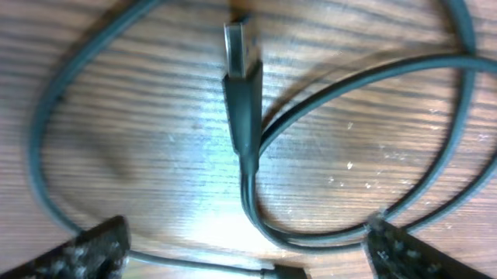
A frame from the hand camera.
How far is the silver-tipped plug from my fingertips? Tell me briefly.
The distance from the fingertips to the silver-tipped plug is 69 mm.
